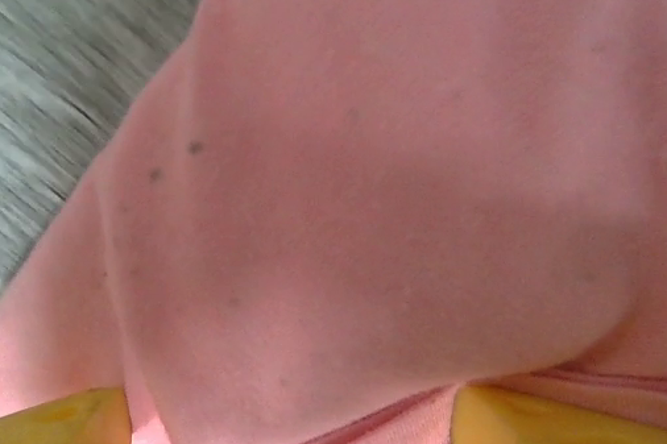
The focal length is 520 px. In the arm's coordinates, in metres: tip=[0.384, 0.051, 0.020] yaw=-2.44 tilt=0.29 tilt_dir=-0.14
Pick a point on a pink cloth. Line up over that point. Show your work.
Pink cloth: at (406, 174)
Where the gripper would land: (293, 407)
Gap right in the picture ≈ 0.019 m
Gap up in the picture ≈ 0.043 m
Picture right, in the arm's axes = (cos(yaw), sin(yaw)) = (cos(-2.44), sin(-2.44)) = (-0.764, -0.645)
Picture up, in the arm's axes = (-sin(yaw), cos(yaw)) = (0.645, -0.764)
Move = gap right × picture right + gap up × picture up = 0.019 × (-0.764, -0.645) + 0.043 × (0.645, -0.764) = (0.013, -0.045) m
Target = tip + move = (0.384, 0.051) + (0.013, -0.045) = (0.397, 0.006) m
Length of the move = √(0.013² + (-0.045)²) = 0.047 m
Lined up already (within 0.02 m)? 0.047 ≥ 0.02, so no
